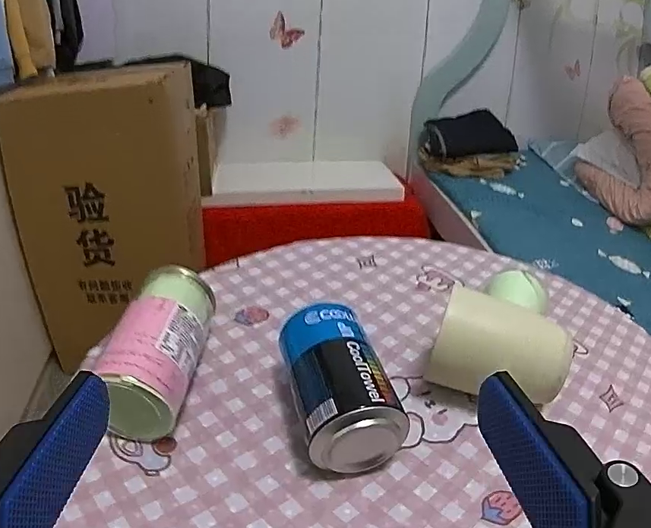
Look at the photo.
The camera is separated from the spot at pixel (342, 121) by 5.6 ft.
In the comparison between the spot at pixel (462, 369) and the spot at pixel (438, 94), the closer to the camera is the spot at pixel (462, 369).
The spot at pixel (258, 52) is at a depth of 5.0 ft.
The z-distance from the camera to the spot at pixel (26, 331) is 3.4 ft.
